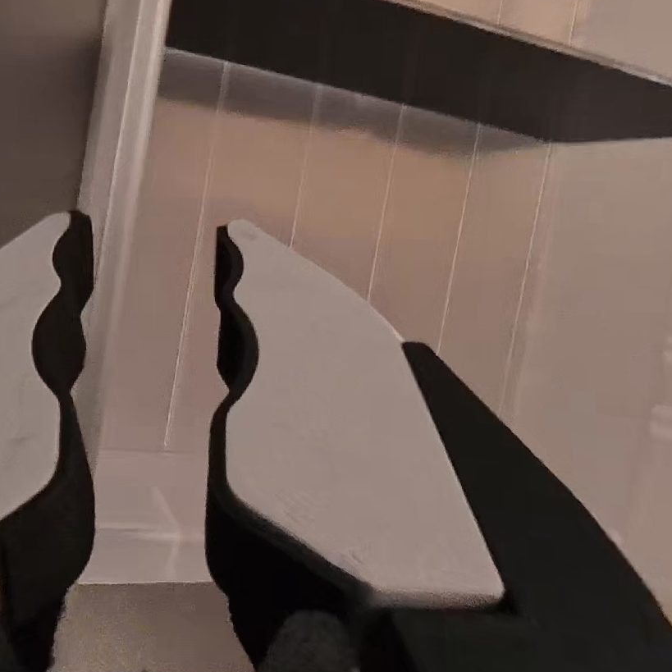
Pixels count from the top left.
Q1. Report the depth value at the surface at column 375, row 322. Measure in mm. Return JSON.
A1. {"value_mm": 103}

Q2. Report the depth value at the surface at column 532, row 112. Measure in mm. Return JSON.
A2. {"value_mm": 240}

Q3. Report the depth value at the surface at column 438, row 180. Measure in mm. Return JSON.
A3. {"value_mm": 258}

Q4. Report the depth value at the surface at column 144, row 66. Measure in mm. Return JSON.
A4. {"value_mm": 111}

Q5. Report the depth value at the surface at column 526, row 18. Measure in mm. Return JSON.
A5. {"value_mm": 266}

